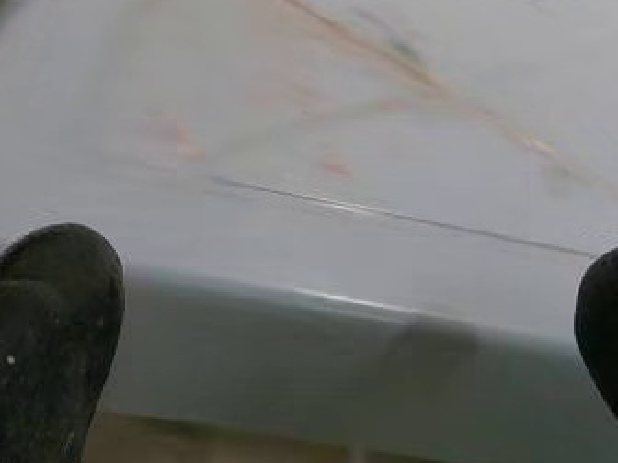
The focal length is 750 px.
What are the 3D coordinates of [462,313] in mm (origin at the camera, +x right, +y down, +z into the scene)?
(29, 15, 141)

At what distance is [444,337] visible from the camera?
138mm

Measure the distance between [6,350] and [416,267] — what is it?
0.10m

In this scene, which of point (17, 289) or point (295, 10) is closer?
point (17, 289)

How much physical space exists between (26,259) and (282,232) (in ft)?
0.23

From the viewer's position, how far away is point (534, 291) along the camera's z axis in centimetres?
15.2

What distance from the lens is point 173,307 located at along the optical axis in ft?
0.44

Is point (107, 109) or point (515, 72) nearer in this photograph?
point (107, 109)

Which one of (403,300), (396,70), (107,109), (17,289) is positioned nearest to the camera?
(17,289)

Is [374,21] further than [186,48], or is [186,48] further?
[374,21]

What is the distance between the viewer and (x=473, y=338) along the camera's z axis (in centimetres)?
13.8

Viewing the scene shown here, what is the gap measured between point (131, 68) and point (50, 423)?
0.13m

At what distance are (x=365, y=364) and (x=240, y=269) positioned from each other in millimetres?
30

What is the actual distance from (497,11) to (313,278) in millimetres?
196

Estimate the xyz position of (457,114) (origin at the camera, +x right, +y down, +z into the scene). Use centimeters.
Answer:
(4.2, -3.3, 21.2)

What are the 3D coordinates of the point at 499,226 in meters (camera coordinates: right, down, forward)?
(0.044, -0.001, 0.171)

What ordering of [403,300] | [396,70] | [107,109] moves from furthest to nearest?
[396,70]
[107,109]
[403,300]

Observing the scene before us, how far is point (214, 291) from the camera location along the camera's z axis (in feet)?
0.43

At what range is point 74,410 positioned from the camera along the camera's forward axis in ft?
0.27

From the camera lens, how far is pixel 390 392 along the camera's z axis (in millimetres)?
145

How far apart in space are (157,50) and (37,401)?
14.2 cm

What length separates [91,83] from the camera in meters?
0.18

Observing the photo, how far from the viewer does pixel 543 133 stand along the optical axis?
8.52 inches
